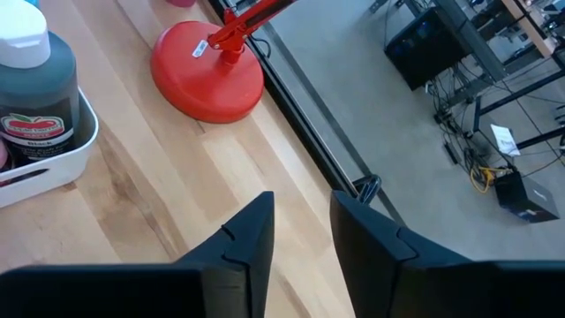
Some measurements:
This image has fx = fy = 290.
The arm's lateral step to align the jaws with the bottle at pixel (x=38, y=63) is 14.0 centimeters left.
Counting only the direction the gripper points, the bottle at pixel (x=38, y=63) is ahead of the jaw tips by 6.3 centimeters.
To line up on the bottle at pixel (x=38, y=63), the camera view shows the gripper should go up.
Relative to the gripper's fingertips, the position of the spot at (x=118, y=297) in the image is lower.
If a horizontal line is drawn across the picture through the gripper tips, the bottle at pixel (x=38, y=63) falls above it.
